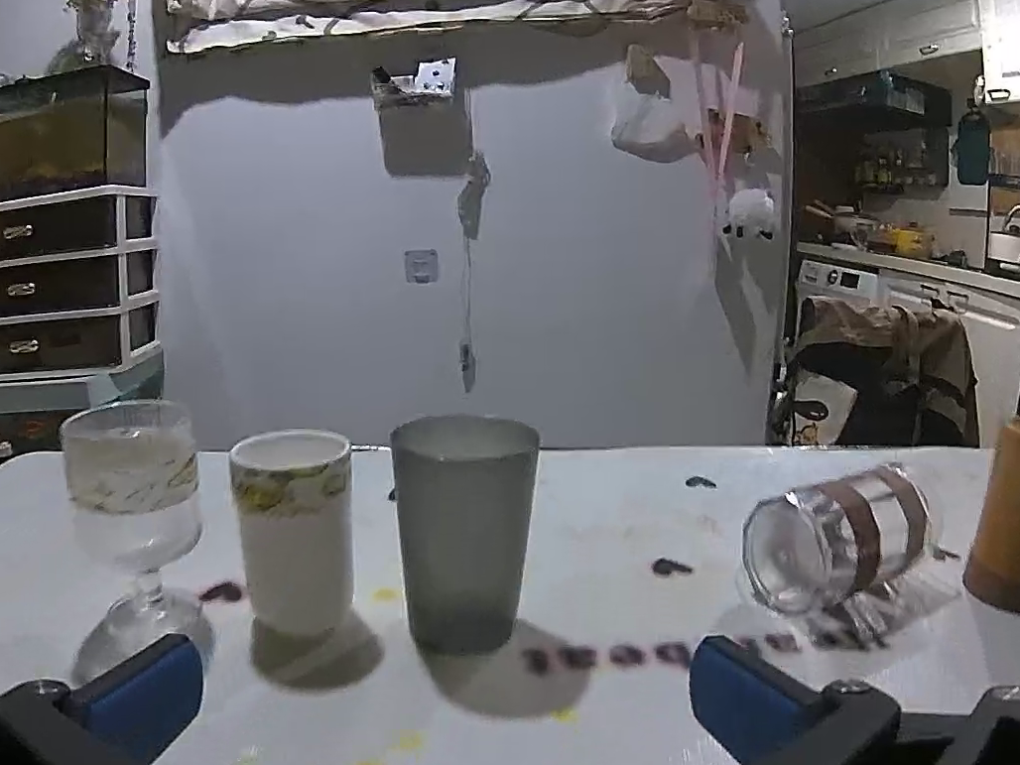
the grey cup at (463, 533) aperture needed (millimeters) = 64
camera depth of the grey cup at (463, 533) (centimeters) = 35.5
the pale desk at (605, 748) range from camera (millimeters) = 305
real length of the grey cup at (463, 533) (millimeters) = 126
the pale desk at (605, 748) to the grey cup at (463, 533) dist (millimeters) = 122
